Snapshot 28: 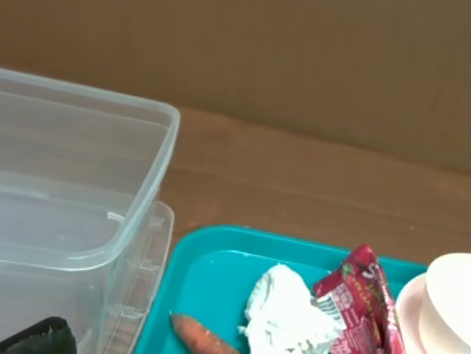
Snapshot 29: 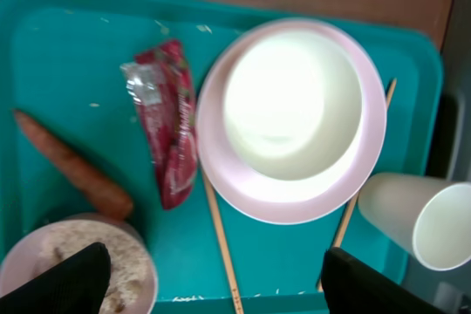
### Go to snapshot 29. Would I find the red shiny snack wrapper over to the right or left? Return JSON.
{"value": "left"}

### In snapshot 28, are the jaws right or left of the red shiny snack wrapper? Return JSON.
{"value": "left"}

